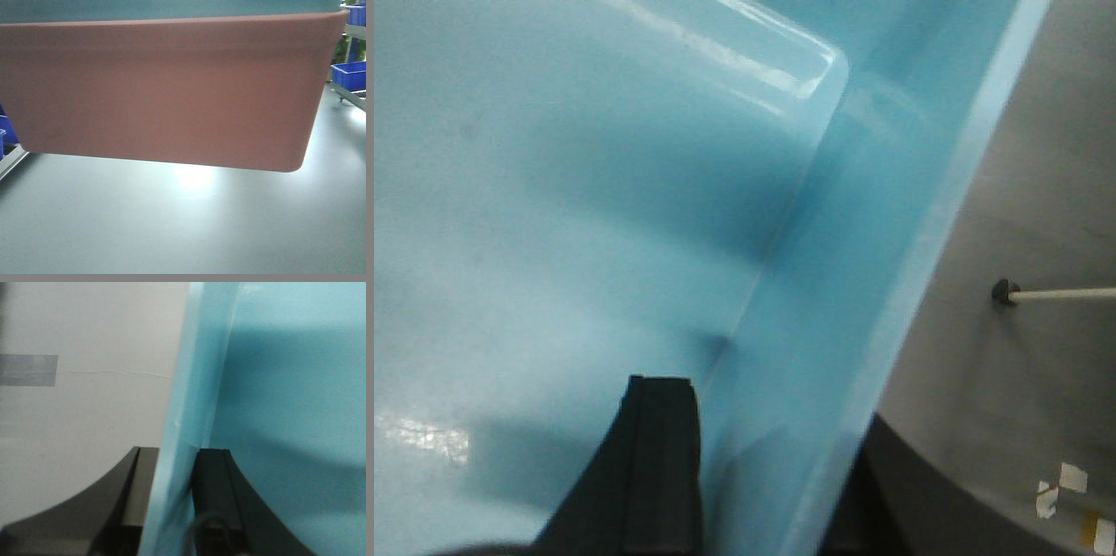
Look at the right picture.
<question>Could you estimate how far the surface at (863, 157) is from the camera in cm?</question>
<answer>Its depth is about 13.5 centimeters.</answer>
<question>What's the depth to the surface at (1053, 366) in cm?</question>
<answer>It's about 112.4 centimeters away.</answer>
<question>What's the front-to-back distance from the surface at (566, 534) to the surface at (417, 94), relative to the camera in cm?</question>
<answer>That's about 10.0 centimeters.</answer>
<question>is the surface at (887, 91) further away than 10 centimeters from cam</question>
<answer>Yes</answer>
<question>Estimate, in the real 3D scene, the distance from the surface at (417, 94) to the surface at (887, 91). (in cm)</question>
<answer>Looks like 13.3 centimeters.</answer>
